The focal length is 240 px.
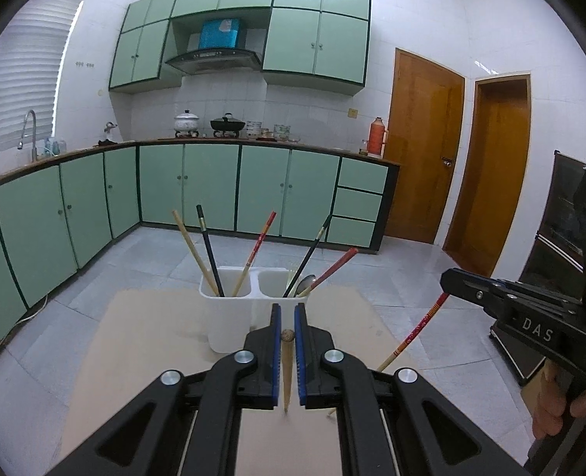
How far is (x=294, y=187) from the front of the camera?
68.58 inches

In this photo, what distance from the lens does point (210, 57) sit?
1401 mm

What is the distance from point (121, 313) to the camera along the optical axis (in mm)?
359

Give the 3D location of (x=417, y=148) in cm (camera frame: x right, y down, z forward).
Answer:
(127.5, -92.1, 207.1)

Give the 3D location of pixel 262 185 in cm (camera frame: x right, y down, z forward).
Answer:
(-22.5, -39.6, 174.3)

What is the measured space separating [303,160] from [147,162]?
4.264 feet

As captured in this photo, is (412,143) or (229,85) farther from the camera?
(412,143)

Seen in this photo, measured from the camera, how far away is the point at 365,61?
139.9cm

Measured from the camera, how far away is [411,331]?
3.721 ft

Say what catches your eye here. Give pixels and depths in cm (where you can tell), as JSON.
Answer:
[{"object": "red patterned chopstick", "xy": [417, 332]}, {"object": "tan wooden chopstick", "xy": [287, 373]}, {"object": "white two-compartment holder", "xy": [229, 299], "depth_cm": 28.8}, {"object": "beige tabletop", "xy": [151, 334], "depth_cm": 33.6}, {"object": "metal spoon", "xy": [307, 282]}]

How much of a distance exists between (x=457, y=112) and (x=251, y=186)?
91.44 inches

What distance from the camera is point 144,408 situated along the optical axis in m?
0.048

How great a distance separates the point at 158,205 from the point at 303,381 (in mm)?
2127

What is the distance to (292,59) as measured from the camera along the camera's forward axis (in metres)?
1.425

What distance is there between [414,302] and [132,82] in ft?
9.565

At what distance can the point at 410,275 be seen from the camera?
5.630 ft

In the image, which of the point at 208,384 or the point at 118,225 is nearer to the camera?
the point at 208,384
